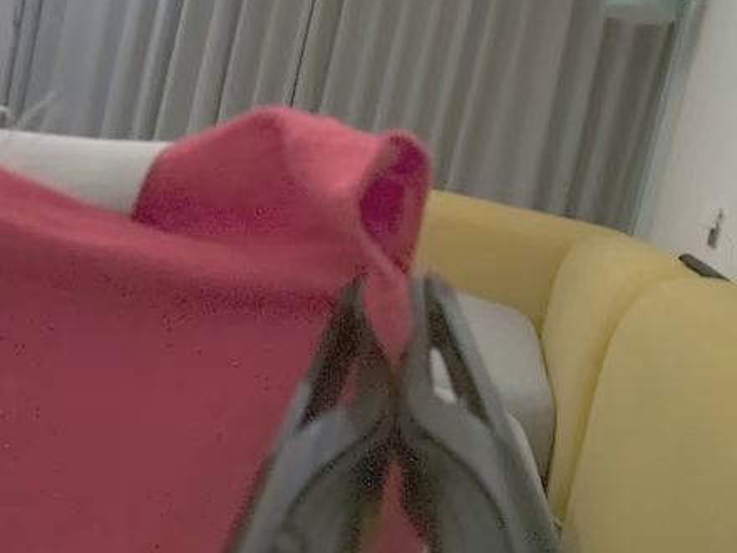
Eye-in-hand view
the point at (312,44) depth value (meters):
3.7
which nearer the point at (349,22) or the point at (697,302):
point at (697,302)
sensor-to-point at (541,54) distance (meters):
3.5
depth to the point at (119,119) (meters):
3.8
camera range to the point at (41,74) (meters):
3.9
